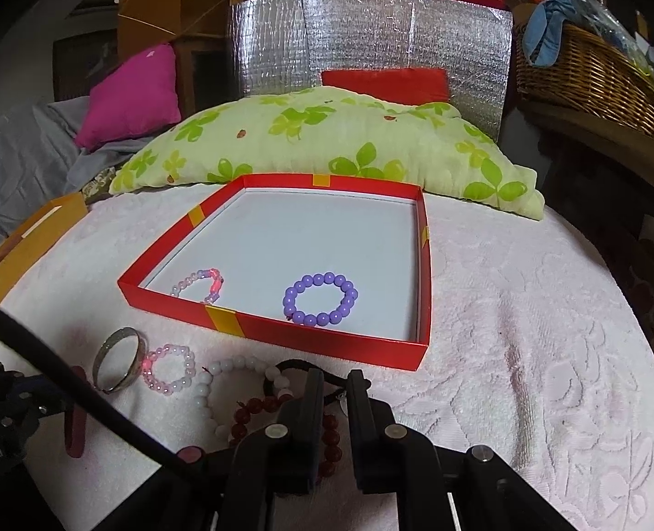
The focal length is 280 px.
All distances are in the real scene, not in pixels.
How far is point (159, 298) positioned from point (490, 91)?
102.7 cm

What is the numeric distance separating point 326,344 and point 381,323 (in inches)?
1.97

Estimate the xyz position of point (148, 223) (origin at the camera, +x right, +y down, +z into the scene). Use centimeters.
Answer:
(-27.2, -7.4, 36.9)

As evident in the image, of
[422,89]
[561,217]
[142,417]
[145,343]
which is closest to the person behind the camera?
[142,417]

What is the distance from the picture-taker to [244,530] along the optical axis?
0.115 ft

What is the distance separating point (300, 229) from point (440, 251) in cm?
15.6

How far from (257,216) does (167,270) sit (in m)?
0.129

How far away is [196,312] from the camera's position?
0.640 feet

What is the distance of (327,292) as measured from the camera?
231 mm

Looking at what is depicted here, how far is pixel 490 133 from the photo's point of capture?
76.9 centimetres

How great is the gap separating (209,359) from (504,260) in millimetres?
325

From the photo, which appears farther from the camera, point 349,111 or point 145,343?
point 349,111

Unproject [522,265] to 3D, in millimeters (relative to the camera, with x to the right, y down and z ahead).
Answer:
(237, -8, 286)

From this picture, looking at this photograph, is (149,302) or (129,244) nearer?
(149,302)

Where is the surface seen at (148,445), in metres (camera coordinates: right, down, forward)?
(-0.039, 0.036, 0.042)

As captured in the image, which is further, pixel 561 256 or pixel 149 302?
pixel 561 256

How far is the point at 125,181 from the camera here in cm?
50.1

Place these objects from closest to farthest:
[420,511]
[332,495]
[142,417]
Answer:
[420,511]
[332,495]
[142,417]

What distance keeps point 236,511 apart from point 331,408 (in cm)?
12.2

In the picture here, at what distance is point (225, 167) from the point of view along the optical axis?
0.456m

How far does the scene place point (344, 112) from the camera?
1.469 ft

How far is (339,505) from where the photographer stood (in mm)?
107

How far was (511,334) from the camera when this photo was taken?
202 millimetres
